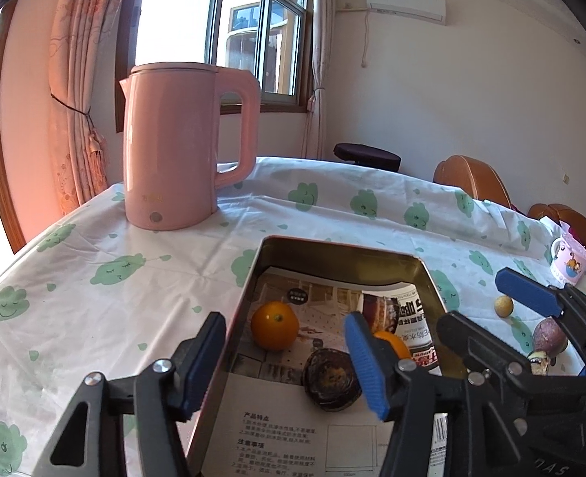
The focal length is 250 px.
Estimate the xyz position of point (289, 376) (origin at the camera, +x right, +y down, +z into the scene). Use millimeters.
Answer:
(-2, 92, 149)

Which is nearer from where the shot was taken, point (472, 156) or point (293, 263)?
point (293, 263)

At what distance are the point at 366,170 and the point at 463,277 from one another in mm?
236

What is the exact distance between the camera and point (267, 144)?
1.79 m

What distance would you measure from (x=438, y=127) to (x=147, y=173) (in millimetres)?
2528

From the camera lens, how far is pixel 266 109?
1.61 m

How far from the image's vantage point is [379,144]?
7.510 feet

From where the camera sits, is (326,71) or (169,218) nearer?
(169,218)

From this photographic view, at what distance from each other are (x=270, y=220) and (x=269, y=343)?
0.675 ft

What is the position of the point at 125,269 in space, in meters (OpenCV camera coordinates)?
(-0.178, 0.030, 0.221)

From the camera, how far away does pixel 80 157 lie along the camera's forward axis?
0.55 m

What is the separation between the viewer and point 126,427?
0.09 meters

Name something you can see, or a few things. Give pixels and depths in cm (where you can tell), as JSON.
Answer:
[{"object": "small yellow fruit", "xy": [504, 306]}, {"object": "green-patterned cloth", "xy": [87, 301], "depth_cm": 17.1}, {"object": "pink kettle", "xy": [173, 145], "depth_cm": 26.0}, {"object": "dark stool", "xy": [367, 156], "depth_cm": 189.6}, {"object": "purple passion fruit", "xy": [549, 337]}, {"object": "rectangular metal tin", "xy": [335, 248], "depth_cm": 22.0}]

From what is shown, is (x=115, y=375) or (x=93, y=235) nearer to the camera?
(x=115, y=375)

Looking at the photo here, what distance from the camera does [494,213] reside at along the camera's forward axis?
0.38 metres

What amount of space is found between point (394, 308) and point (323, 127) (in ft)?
7.68

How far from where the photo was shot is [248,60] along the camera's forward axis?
1.41 m

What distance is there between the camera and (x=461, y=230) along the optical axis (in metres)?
0.36
